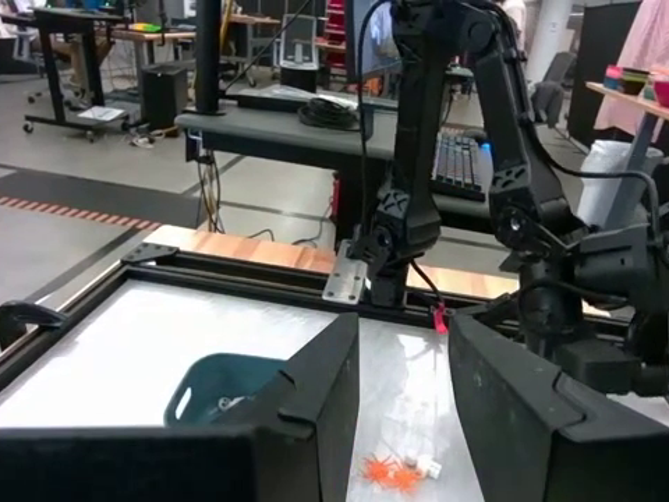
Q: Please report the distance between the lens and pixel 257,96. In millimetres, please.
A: About 1058 mm.
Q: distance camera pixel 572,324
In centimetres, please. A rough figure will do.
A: About 40 cm.
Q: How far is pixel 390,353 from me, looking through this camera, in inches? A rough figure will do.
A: About 22 in.
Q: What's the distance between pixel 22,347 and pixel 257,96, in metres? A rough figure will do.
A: About 0.74 m.
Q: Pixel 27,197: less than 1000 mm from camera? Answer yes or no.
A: No.
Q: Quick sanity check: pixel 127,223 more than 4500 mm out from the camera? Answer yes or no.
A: No.
